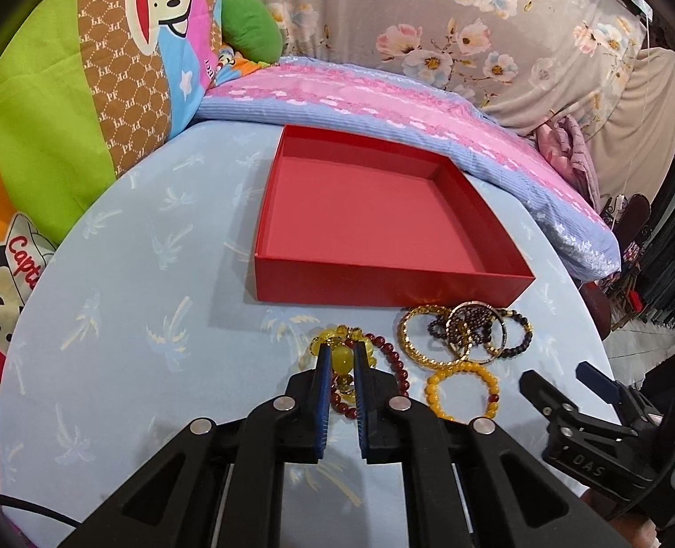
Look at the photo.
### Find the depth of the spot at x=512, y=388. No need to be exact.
19 cm.

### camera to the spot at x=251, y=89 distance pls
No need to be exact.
48 cm.

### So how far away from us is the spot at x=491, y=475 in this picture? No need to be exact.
4 cm.

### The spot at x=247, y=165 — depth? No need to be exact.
33 cm.

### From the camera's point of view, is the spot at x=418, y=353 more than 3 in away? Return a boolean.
True

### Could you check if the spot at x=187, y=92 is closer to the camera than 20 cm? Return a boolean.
False

